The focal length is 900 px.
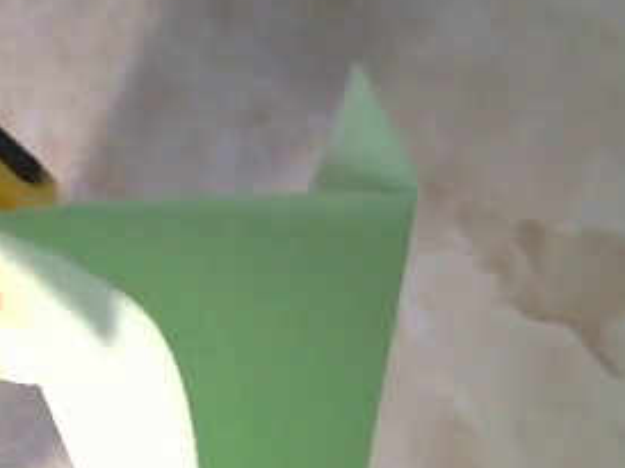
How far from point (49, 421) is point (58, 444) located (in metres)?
0.015

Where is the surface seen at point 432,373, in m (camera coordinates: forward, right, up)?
(0.238, 0.030, -0.036)

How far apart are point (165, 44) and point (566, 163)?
0.222 m

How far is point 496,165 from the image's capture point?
0.239 meters

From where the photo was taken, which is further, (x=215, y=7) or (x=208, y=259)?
(x=215, y=7)

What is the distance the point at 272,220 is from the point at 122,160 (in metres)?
0.294

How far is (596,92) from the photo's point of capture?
22.2 cm

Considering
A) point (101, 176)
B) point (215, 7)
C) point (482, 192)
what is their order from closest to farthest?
point (482, 192) → point (215, 7) → point (101, 176)

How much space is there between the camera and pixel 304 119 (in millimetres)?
305

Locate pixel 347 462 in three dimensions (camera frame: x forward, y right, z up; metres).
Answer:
(0.126, 0.005, -0.032)

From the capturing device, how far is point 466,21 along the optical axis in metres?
0.260

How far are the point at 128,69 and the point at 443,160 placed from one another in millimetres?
211

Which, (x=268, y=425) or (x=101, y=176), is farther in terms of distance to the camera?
(x=101, y=176)

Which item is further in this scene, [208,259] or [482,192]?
[482,192]

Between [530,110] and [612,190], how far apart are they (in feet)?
0.110

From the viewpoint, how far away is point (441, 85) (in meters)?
0.261

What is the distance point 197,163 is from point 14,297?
0.697 ft

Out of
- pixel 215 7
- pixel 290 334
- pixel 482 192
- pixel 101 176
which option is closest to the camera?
pixel 290 334

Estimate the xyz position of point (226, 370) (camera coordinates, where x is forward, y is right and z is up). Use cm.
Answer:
(12.2, -1.2, -1.9)

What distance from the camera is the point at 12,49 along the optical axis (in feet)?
1.807

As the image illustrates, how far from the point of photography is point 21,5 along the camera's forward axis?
55.7 centimetres

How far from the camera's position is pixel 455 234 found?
0.243 meters

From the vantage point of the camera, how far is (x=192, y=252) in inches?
4.77
